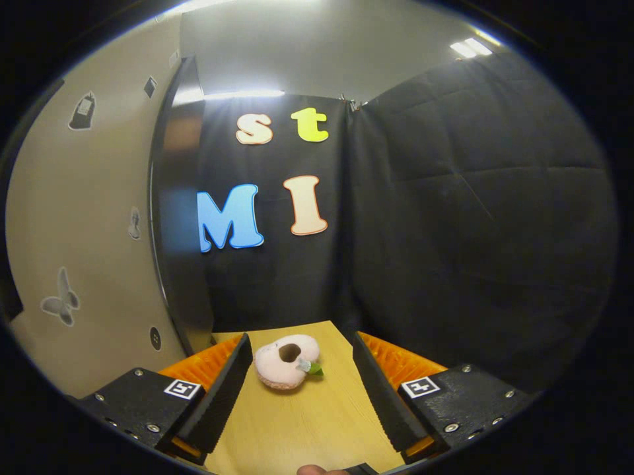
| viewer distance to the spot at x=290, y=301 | 35.4 inches. |
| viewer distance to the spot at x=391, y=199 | 34.2 inches. |
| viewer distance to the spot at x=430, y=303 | 26.9 inches. |
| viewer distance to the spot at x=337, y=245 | 38.9 inches. |
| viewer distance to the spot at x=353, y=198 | 40.6 inches. |
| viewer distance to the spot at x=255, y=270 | 34.0 inches. |
